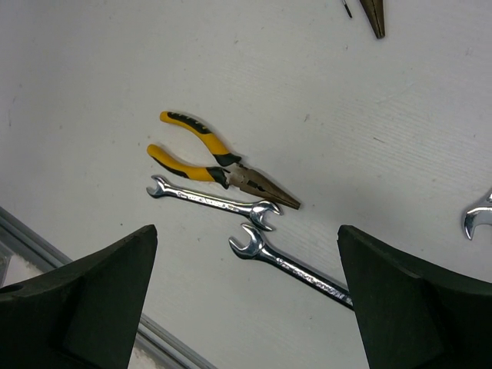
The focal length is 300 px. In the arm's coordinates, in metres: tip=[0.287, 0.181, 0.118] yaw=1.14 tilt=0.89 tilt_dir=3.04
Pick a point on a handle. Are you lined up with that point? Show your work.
Handle: at (217, 149)
Going straight down, the gripper lands at: (299, 210)
Offset right in the image ≈ -0.074 m
Offset up in the image ≈ 0.056 m
Image right, in the arm's axes = (cos(yaw), sin(yaw)) = (cos(1.14), sin(1.14)) = (0.418, 0.909)
Image up, in the arm's axes = (-sin(yaw), cos(yaw)) = (-0.909, 0.418)
Move = offset right · image right + offset up · image up = -0.074 · (0.418, 0.909) + 0.056 · (-0.909, 0.418) = (-0.082, -0.044) m
Target = tip + move = (0.287, 0.181) + (-0.082, -0.044) = (0.205, 0.137) m
Distance to move = √((-0.082)² + (-0.044)²) = 0.093 m
Lined up (within 0.02 m)? 0.093 ≥ 0.02, so no
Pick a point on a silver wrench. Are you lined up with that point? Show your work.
Silver wrench: at (254, 211)
Going straight down, the gripper lands at: (299, 210)
Offset right in the image ≈ -0.042 m
Offset up in the image ≈ -0.002 m
Image right, in the arm's axes = (cos(yaw), sin(yaw)) = (cos(1.14), sin(1.14)) = (0.418, 0.909)
Image up, in the arm's axes = (-sin(yaw), cos(yaw)) = (-0.909, 0.418)
Move = offset right · image right + offset up · image up = -0.042 · (0.418, 0.909) + (-0.002) · (-0.909, 0.418) = (-0.016, -0.039) m
Target = tip + move = (0.287, 0.181) + (-0.016, -0.039) = (0.271, 0.142) m
Distance to move = √((-0.016)² + (-0.039)²) = 0.042 m
Lined up (within 0.02 m)? 0.042 ≥ 0.02, so no
